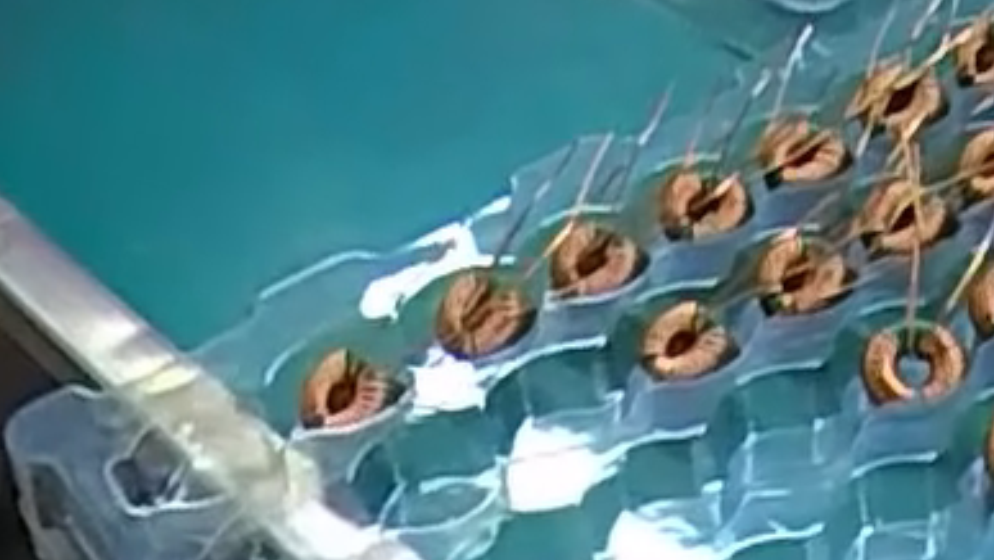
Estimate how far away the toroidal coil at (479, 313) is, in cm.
38.0
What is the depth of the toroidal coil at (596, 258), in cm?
38.9
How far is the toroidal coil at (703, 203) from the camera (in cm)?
41.1
